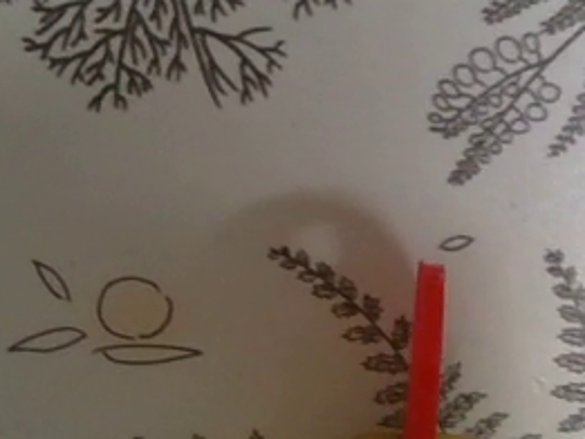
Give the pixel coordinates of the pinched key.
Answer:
(424,370)

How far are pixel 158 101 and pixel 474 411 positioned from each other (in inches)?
1.85

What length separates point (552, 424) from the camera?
0.314 ft

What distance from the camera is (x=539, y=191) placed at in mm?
87

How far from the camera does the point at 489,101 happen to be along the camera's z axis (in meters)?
0.084

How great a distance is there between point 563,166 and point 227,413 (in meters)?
0.044

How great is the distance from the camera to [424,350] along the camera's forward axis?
0.273ft

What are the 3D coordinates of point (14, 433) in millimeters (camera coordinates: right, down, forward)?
(-29, 23, 98)

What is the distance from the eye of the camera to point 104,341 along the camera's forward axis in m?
0.094

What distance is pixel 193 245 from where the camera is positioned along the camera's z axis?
0.296 feet

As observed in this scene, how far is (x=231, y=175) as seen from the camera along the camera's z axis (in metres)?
0.087

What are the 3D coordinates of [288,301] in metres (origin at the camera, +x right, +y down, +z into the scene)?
(0.000, 0.008, 0.092)

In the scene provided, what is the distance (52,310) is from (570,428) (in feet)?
0.187

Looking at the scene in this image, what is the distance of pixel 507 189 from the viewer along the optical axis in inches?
3.42
